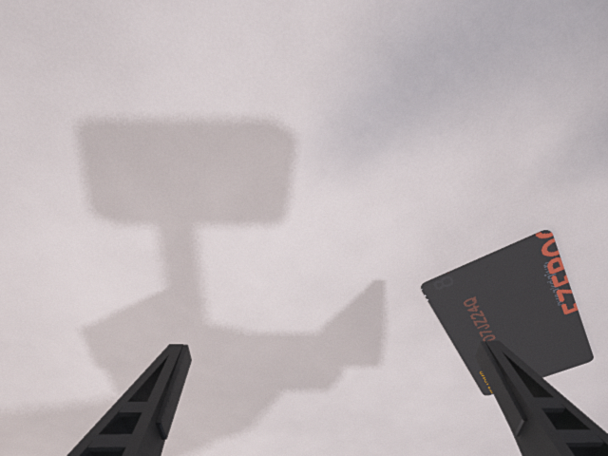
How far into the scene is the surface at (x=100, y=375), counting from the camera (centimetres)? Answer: 19
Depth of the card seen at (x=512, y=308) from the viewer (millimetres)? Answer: 159
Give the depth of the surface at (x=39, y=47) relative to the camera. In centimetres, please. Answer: 11
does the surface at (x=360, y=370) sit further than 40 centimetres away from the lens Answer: No.
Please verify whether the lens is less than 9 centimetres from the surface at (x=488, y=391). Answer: No.
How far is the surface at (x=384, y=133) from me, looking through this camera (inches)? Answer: 5
